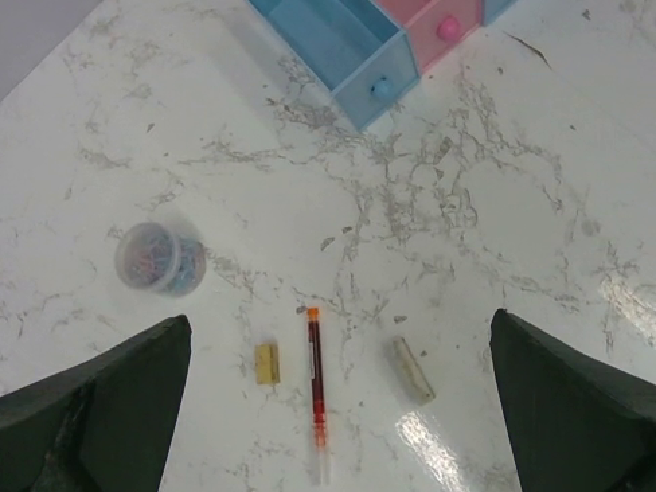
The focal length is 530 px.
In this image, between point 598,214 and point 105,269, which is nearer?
point 598,214

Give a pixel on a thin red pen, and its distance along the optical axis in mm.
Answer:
(316, 386), 427 mm

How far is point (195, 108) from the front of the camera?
53.0 cm

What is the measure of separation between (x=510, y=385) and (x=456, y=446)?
297mm

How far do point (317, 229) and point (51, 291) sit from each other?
0.921ft

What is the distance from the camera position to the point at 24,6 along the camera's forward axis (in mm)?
549

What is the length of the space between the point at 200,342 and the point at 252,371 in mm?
56

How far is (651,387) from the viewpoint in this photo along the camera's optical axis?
8.9cm

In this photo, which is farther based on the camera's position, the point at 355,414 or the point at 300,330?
the point at 300,330

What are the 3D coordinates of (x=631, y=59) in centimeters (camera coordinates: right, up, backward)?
(24.8, 15.2, -42.4)

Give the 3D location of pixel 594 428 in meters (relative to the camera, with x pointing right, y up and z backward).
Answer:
(0.044, -0.030, -0.085)

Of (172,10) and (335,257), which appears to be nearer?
(335,257)

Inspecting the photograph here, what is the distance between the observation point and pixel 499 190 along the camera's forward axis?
430 millimetres

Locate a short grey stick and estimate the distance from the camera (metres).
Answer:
(413, 371), 0.400 metres

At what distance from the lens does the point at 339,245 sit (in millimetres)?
457

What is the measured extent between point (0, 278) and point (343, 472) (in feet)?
1.325

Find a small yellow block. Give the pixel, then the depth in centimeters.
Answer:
(265,363), 43.3 centimeters

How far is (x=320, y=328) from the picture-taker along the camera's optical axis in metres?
0.445

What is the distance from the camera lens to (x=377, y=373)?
42.4cm

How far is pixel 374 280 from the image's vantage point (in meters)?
0.442
